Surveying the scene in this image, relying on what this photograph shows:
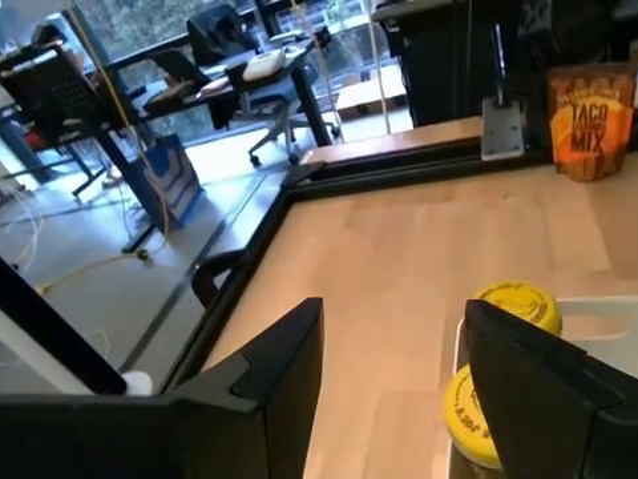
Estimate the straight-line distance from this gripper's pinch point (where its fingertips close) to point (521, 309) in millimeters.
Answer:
147

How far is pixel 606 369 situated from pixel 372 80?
11.470ft

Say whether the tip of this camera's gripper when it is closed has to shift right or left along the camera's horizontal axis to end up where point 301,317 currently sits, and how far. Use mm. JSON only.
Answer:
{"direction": "left", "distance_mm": 20}

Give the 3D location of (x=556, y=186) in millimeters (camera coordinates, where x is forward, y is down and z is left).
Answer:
(467, -59, -266)

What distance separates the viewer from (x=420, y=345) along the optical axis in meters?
0.368

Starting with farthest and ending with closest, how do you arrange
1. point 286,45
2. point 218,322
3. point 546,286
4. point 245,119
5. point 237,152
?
point 237,152
point 245,119
point 286,45
point 218,322
point 546,286

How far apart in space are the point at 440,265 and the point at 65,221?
397.5cm

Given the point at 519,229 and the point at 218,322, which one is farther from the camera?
the point at 218,322

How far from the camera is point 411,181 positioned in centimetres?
57.5

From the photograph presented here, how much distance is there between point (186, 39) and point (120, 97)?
1304mm

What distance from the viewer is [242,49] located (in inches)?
117.91

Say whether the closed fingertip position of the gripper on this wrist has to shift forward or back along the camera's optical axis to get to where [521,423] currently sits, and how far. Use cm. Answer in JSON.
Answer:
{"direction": "back", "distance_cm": 3.5}

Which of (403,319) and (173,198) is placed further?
(173,198)

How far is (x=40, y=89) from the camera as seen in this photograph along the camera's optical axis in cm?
209.6

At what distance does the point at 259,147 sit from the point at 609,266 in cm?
299.9

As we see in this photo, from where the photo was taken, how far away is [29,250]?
11.340 ft

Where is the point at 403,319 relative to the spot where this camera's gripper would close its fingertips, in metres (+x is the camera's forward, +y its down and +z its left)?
(0.289, 0.055, -0.063)

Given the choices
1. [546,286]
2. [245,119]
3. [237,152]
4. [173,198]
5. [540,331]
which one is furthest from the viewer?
[237,152]

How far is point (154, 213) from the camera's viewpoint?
2795mm

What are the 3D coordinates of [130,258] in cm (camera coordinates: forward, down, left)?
(275.3, 12.2, 117.4)

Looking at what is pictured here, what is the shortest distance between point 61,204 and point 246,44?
2417mm

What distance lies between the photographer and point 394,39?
0.918 metres

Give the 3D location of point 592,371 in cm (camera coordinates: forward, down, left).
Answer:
(6.5, 2.1, -4.3)

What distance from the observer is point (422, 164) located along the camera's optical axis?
23.05 inches

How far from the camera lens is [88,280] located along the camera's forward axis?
272.3cm

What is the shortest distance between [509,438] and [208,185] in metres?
3.314
